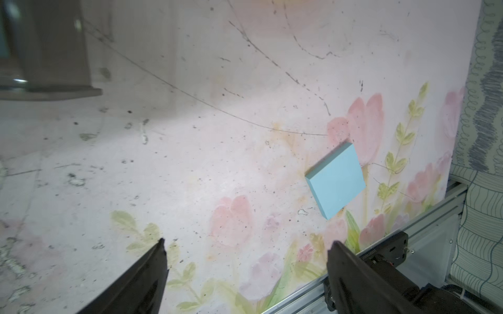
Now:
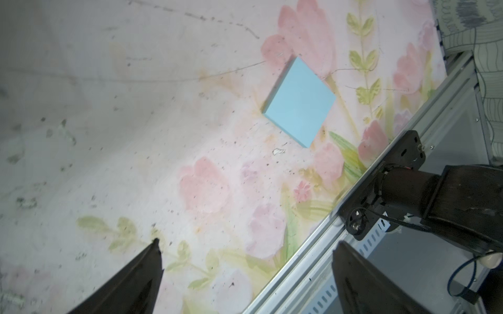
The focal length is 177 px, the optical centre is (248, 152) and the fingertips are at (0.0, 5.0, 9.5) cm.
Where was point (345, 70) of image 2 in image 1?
[378, 166]
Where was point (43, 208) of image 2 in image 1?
[88, 190]
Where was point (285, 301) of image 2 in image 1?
out of view
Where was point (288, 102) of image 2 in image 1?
[330, 177]
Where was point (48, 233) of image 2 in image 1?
[80, 215]
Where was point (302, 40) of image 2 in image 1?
[360, 130]
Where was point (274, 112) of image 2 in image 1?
[317, 180]
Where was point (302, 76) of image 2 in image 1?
[350, 159]
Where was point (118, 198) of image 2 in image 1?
[157, 205]
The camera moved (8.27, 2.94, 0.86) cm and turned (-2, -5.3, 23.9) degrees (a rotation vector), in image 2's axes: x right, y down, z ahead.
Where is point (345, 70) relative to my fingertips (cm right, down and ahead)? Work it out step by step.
In image 1: (378, 166)
Lens distortion: small
Without the rotation = (378, 166) rotated by (2, 5.3, -23.9) degrees = (398, 99)
Disparity in x = 398 − 345 = 53 px
Pixels from centre = 398 − 248 = 150 px
Depth = (focal length × move right − pixels from centre × move ahead) / disparity = (177 × 8.27 − 150 × 0.86) / 53 = (1463.79 − 129) / 53 = 1334.79 / 53 = 25.2 cm
Right of the camera ≈ 13.9 cm
Down from the camera ≈ -10.9 cm
From the fingertips = (right, down, depth) − fingertips = (13.9, -10.9, 25.2) − (0.0, 5.0, 9.5) = (13.9, -15.9, 15.7) cm
Between the fingers? no
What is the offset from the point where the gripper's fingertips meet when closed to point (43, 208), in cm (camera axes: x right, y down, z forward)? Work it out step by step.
In image 1: (88, 190)
Lens distortion: small
Without the rotation = (88, 190) rotated by (2, 5.3, -23.9) degrees = (142, 235)
Disparity in x = 142 − 43 = 99 px
Pixels from centre = 142 − 248 = -106 px
Depth = (focal length × move right − pixels from centre × move ahead) / disparity = (177 × 8.27 − (-106) × 0.86) / 99 = (1463.79 − (-91.16)) / 99 = 1554.95 / 99 = 15.7 cm
Right of the camera ≈ -18.3 cm
Down from the camera ≈ 4.6 cm
From the fingertips = (right, down, depth) − fingertips = (-18.3, 4.6, 15.7) − (0.0, 5.0, 9.5) = (-18.3, -0.4, 6.2) cm
Between the fingers? no
